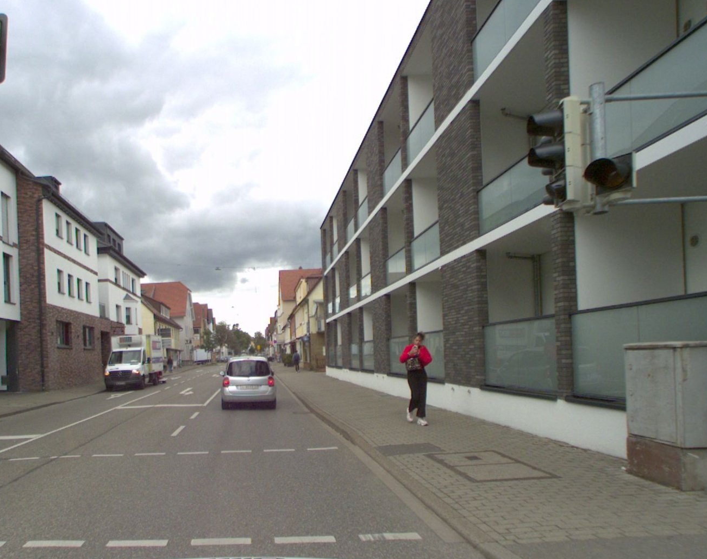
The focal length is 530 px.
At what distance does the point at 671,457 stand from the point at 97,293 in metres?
33.3

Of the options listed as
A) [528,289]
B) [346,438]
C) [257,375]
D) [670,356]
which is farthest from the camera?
[257,375]

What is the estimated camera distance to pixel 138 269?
147 ft

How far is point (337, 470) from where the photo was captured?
21.6 feet

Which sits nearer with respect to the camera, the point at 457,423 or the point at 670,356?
the point at 670,356

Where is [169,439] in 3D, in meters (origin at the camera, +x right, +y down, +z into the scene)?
(-3.44, 2.94, 9.15)

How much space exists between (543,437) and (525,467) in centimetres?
218

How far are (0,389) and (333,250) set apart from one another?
19.2 m

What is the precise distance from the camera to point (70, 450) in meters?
7.90

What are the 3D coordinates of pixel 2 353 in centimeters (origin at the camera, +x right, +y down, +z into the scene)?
(-1691, 335, 2242)

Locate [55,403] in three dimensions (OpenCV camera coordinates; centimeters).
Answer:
(-1154, 461, 1815)

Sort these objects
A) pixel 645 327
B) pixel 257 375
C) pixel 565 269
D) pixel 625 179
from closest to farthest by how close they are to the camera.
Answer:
pixel 625 179
pixel 645 327
pixel 565 269
pixel 257 375

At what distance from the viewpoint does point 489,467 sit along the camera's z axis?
6.42 meters

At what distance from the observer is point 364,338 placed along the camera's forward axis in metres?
22.9

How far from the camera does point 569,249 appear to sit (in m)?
8.45

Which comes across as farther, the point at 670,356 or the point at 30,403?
the point at 30,403

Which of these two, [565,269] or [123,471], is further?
[565,269]

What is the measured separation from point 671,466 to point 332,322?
27.9m

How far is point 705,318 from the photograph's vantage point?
239 inches

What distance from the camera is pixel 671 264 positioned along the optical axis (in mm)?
8699

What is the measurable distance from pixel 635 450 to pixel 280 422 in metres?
7.33

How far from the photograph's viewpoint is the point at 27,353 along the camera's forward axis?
22.9m

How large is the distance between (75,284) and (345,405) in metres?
21.2
